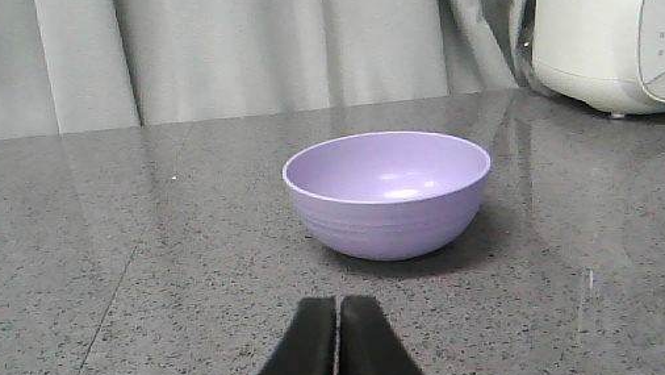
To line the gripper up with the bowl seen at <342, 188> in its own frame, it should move 1 centimeter to the right and 10 centimeters down.
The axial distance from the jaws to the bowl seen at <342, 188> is 34 centimeters.
